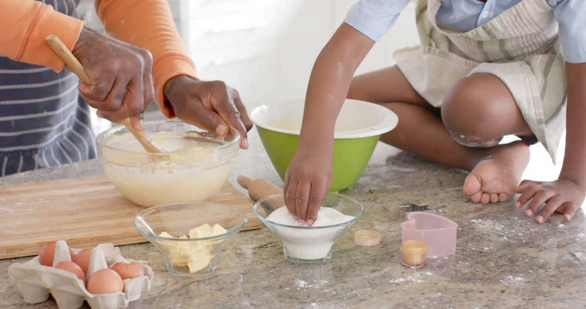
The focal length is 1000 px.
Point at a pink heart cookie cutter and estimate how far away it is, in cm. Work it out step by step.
Position in the image: (431, 232)
Endpoints: (405, 221), (455, 244)
Size in the image = √((455 − 405)² + (244 − 221)²) = 55 px
Actual size ≈ 7.7 cm
Distance = focal length × actual size / size in the image = 1000 × 7.7 / 55 = 140.0 cm
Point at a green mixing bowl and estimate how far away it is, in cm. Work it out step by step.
Position in the image: (345, 136)
Endpoints: (259, 132), (396, 126)
Size in the image = √((396 − 259)² + (132 − 126)²) = 137 px
Actual size ≈ 22.2 cm
Distance = focal length × actual size / size in the image = 1000 × 22.2 / 137 = 162.0 cm
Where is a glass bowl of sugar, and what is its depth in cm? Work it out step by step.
Position in the image: (305, 234)
Endpoints: (268, 227), (361, 215)
Size in the image = √((361 − 268)² + (227 − 215)²) = 94 px
Actual size ≈ 12.8 cm
Distance = focal length × actual size / size in the image = 1000 × 12.8 / 94 = 136.2 cm
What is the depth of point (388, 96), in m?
1.902
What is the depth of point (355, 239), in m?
1.420
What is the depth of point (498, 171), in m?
1.618
